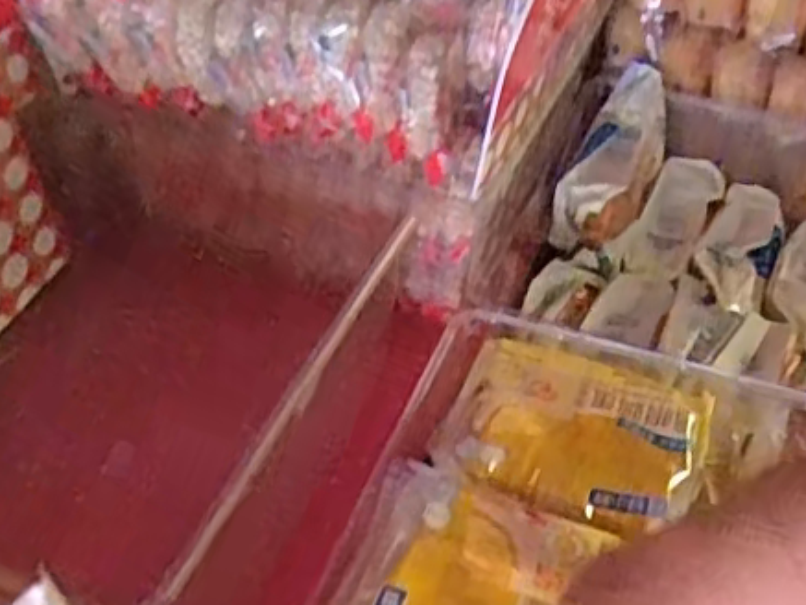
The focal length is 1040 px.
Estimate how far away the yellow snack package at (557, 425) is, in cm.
61.9
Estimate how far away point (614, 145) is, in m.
0.822
